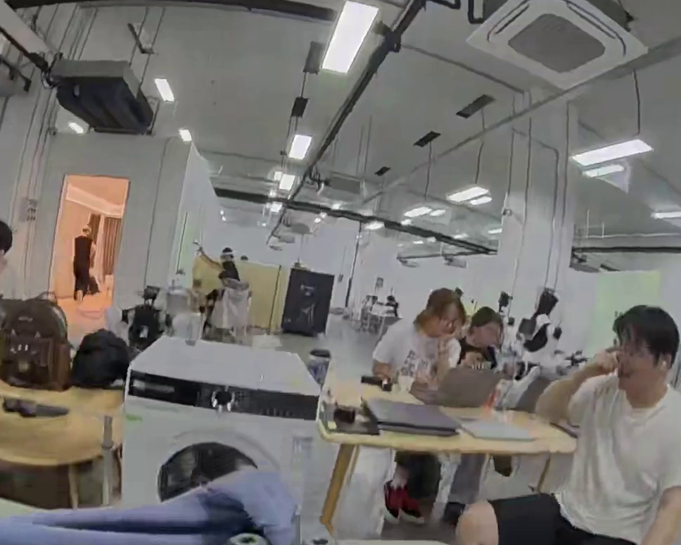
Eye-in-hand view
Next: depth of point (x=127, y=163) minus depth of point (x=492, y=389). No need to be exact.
12 feet
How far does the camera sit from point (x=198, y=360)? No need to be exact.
4 feet
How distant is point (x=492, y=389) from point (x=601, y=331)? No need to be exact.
12 feet
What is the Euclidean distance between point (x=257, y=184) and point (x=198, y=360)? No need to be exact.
23 feet
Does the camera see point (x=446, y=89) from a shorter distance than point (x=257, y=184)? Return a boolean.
true
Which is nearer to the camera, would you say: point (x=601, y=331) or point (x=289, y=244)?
point (x=601, y=331)
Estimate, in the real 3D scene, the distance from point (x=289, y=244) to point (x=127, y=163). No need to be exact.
12 feet
